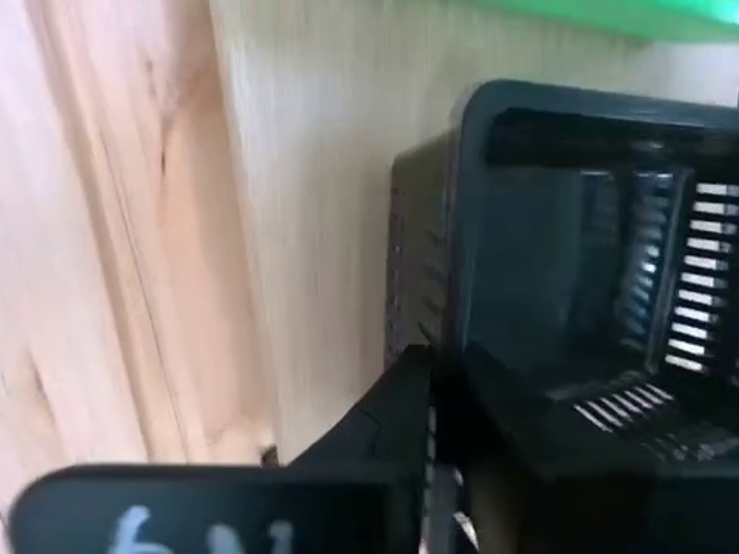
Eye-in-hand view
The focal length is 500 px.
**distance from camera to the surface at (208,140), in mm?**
170 mm.

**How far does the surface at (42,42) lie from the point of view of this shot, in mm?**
145 mm.

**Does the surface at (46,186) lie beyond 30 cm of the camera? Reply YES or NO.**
NO.

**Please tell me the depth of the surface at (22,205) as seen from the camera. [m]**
0.15 m.

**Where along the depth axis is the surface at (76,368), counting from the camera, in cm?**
17 cm.

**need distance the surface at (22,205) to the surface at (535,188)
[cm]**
17 cm.

